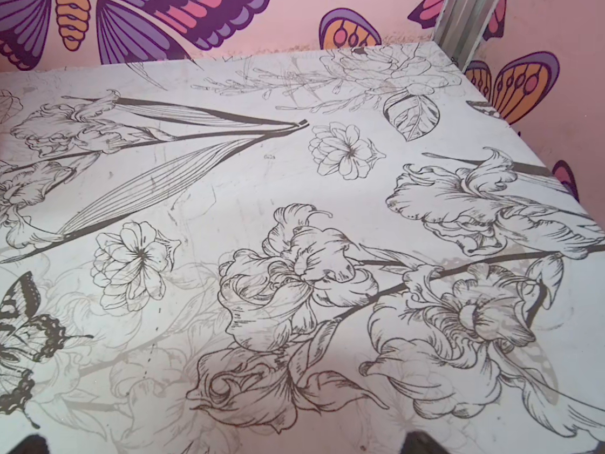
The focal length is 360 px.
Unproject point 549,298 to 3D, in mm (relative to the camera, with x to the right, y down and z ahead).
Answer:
(133, 39, 236)

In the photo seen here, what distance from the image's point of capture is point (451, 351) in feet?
0.673

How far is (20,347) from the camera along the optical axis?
0.537 ft

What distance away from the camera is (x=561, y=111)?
366mm

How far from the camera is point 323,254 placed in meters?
0.234

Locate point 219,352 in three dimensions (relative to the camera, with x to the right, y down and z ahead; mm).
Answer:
(-44, 61, 183)

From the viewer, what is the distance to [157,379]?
0.168m

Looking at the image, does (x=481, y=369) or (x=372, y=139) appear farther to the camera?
(x=372, y=139)

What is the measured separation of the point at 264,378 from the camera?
0.178 meters

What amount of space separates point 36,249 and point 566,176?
0.417m

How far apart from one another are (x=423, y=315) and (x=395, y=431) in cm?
6.3

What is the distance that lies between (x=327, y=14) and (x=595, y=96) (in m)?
0.242

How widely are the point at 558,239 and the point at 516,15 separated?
24.0 centimetres

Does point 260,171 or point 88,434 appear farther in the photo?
point 260,171

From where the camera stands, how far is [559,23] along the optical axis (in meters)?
0.365

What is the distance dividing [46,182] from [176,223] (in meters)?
0.109

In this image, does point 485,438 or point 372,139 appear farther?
point 372,139

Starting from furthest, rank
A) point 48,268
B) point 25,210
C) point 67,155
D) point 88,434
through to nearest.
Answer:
point 67,155 → point 25,210 → point 48,268 → point 88,434

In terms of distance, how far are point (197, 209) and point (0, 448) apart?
16.4cm

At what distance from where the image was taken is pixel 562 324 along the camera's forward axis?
8.93 inches

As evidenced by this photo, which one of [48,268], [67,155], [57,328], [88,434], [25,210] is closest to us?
[88,434]

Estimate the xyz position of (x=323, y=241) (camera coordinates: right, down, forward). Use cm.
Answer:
(1.0, 0.9, 24.1)

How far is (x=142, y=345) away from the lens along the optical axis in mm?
177
